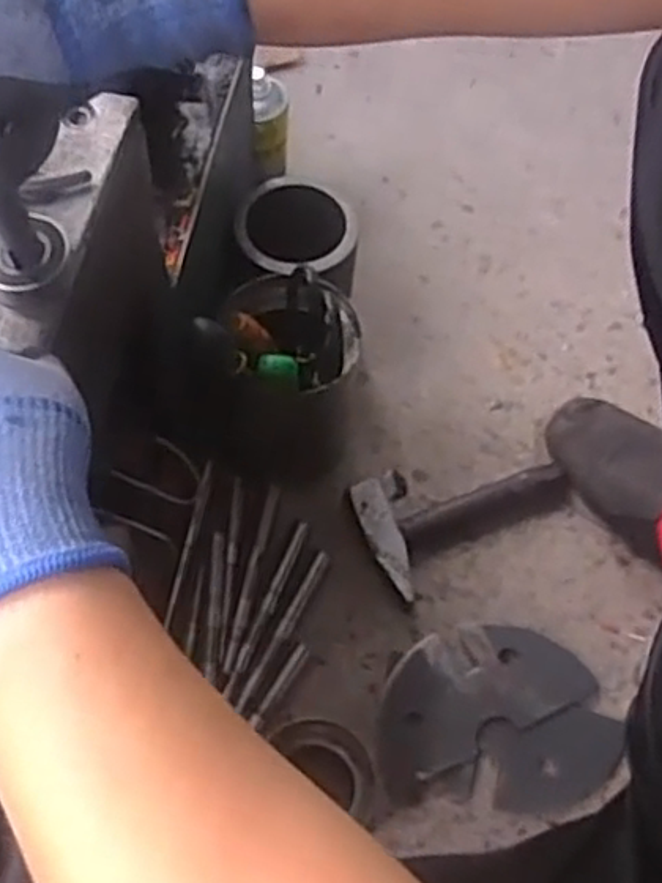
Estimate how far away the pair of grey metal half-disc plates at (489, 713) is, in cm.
78.8
